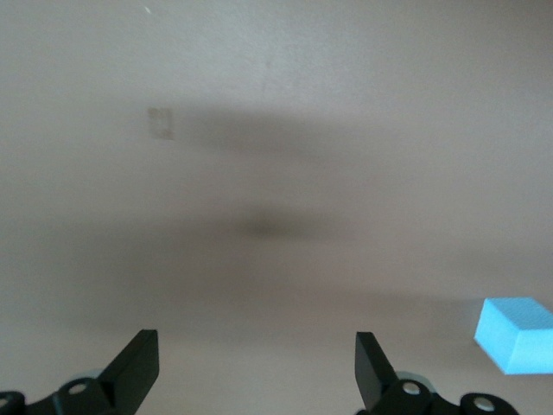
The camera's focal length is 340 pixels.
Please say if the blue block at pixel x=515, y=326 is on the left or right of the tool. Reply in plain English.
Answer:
That's right.
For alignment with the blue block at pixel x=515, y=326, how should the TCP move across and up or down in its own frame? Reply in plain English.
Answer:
Shift 26.8 cm right and 8.1 cm down.
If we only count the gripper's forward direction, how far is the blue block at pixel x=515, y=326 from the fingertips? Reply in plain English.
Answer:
19.3 cm from the fingertips.
